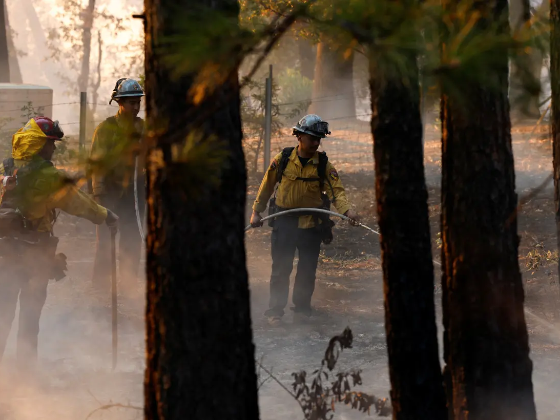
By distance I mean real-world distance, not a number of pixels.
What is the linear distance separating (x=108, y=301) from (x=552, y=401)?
6.71 metres

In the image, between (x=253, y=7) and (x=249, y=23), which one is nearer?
(x=249, y=23)

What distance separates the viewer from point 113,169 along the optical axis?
5348mm

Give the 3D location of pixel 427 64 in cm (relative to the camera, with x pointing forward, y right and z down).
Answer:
(545, 50, -50)

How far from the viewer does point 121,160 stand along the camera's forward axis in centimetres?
530

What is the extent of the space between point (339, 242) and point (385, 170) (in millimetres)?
15803

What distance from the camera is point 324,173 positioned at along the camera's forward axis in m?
15.8

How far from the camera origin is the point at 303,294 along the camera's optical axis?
54.9 feet

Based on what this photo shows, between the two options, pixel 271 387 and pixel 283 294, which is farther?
pixel 283 294

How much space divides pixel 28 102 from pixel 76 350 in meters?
18.5

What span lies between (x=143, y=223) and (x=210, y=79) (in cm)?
1485

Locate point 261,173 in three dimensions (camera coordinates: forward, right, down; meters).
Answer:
(31.51, -0.36, -0.72)

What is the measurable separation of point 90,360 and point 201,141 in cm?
805

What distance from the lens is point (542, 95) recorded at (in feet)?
27.8

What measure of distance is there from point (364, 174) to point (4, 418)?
72.4ft

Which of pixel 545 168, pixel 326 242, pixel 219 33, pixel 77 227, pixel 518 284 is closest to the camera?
pixel 219 33

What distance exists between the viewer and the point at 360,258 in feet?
74.2

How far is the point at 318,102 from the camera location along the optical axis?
1963 inches

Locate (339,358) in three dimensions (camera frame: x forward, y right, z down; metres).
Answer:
(14.18, 0.53, 1.32)

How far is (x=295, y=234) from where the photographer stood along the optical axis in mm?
16251

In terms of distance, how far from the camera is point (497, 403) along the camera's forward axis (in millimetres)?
8954

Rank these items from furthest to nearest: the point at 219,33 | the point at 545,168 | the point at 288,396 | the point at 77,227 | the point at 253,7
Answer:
the point at 545,168
the point at 77,227
the point at 288,396
the point at 253,7
the point at 219,33

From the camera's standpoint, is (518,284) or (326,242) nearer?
(518,284)
